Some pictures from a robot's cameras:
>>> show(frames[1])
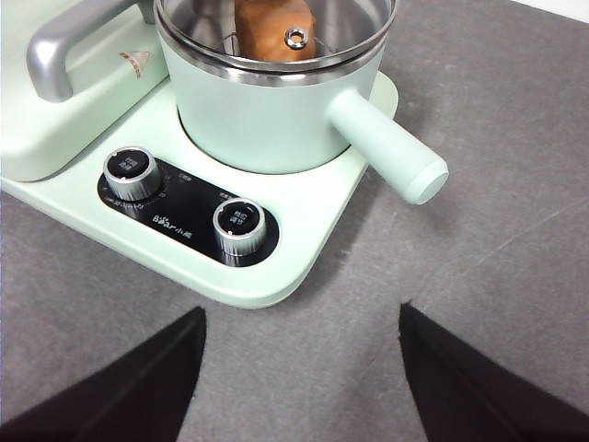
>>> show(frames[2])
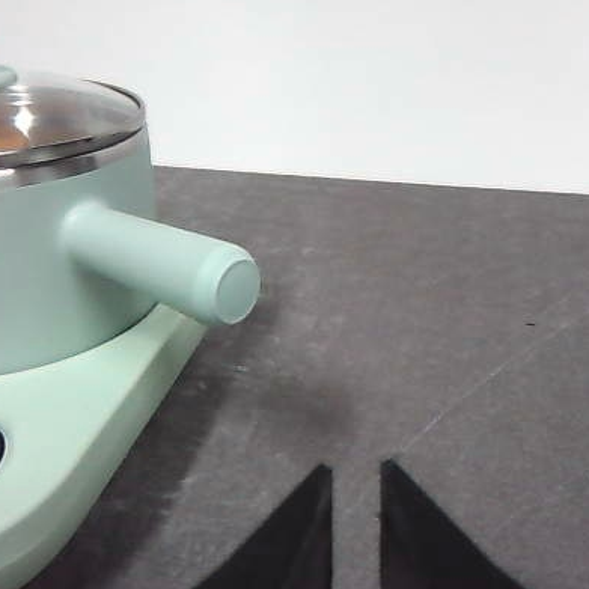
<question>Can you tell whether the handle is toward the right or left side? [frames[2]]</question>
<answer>left</answer>
